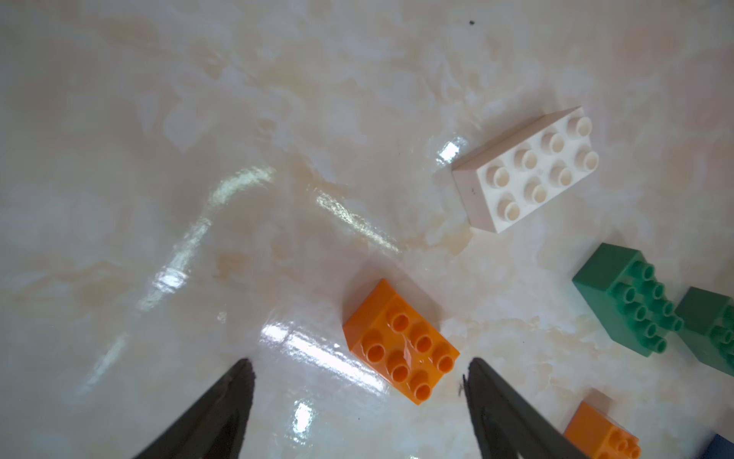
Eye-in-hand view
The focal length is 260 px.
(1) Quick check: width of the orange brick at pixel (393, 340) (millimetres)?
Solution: Something like 31 mm.
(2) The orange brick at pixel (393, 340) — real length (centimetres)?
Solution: About 5.2 cm.
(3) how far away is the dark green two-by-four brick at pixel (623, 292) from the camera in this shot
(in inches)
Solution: Approximately 5.6 in.
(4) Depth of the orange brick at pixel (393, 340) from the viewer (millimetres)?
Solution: 119 mm, roughly.
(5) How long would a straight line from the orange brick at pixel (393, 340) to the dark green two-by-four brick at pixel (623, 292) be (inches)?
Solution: It comes to 5.2 in.
